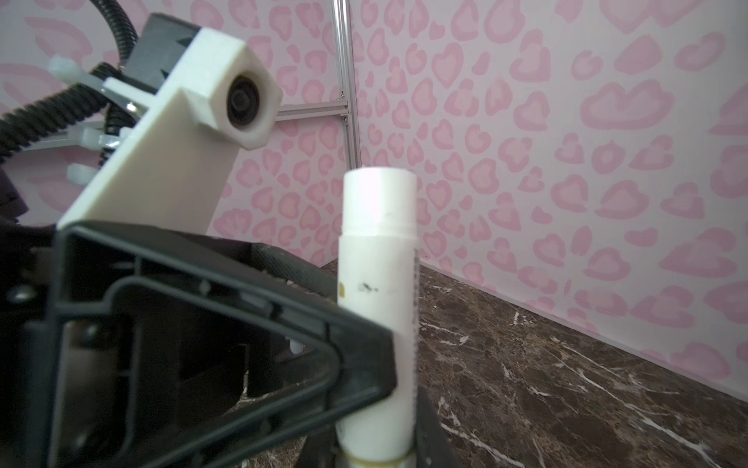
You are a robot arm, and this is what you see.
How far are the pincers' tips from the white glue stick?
0.05 metres
